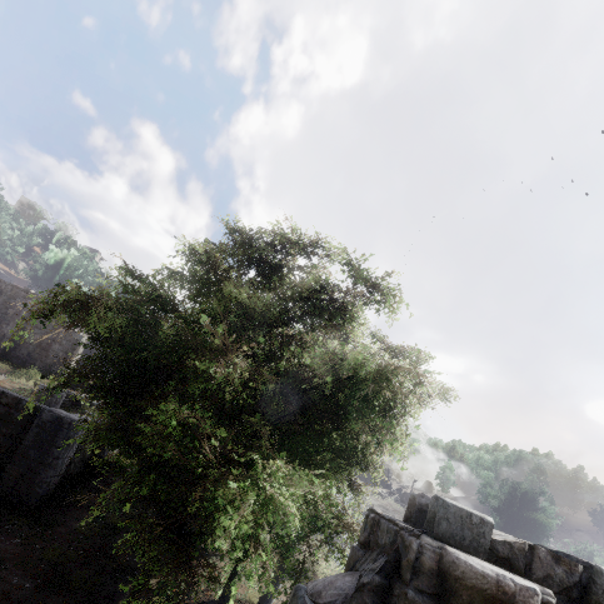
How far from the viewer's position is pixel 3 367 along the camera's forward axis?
2916cm

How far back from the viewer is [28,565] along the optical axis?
9984 millimetres

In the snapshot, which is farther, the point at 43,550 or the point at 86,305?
the point at 43,550

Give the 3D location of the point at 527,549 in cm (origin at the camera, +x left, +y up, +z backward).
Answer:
(-207, -230, -358)

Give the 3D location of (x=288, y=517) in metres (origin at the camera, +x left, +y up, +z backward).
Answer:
(0.16, -2.43, -4.32)

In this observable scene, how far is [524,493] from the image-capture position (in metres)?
57.6

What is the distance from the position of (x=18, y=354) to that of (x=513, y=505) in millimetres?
64554

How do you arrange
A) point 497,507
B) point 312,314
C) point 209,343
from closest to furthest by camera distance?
point 209,343, point 312,314, point 497,507

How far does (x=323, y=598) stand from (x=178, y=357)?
4.13 m

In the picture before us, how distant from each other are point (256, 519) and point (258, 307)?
511 cm

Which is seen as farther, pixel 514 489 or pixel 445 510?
pixel 514 489

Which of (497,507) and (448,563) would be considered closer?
(448,563)

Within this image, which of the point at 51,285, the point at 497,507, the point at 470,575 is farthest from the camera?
the point at 51,285

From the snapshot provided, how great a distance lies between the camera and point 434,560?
3143 millimetres

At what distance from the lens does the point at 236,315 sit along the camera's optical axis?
825 cm

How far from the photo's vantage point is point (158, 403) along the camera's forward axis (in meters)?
6.56

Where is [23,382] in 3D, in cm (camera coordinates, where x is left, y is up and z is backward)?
(1954, -573, -2724)

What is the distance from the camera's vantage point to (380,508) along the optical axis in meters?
69.6

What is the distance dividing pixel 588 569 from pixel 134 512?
14559mm

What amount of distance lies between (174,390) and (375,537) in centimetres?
404

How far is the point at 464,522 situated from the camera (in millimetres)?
3536

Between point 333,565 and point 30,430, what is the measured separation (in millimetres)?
13892

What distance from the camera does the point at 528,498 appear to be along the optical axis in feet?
186
